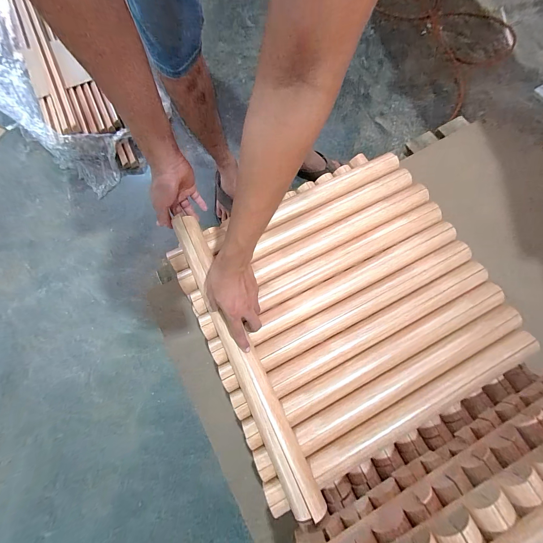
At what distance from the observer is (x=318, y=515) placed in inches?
14.64

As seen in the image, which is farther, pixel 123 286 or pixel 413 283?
pixel 123 286

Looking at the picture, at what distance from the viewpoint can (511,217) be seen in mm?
653

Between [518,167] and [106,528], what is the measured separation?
1.361 m

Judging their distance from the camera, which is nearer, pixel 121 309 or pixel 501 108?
pixel 121 309

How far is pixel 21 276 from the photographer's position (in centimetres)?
76.1

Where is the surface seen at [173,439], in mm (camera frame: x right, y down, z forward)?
(-246, 421, 633)

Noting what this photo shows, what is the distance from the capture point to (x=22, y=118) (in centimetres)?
78.7

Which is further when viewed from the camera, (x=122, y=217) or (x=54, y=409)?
(x=122, y=217)

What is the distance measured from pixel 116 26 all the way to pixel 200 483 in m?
0.849

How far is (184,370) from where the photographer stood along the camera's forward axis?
0.546m

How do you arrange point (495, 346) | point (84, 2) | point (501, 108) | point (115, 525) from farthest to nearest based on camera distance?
point (501, 108)
point (115, 525)
point (495, 346)
point (84, 2)

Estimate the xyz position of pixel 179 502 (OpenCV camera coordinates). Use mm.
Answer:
(-217, 544, 596)

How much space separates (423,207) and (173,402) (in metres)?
0.761

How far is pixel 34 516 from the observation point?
0.590 metres

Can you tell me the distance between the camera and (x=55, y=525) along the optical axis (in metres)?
0.585

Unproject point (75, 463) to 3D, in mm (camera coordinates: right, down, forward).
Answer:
(-484, 473, 625)

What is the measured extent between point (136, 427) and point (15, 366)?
384 mm

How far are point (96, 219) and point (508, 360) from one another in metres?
1.115

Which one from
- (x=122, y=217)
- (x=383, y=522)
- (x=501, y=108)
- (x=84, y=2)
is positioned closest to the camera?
(x=84, y=2)

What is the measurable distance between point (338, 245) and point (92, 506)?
827 millimetres

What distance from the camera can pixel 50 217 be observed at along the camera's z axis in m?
0.822

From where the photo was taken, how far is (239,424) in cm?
51.6
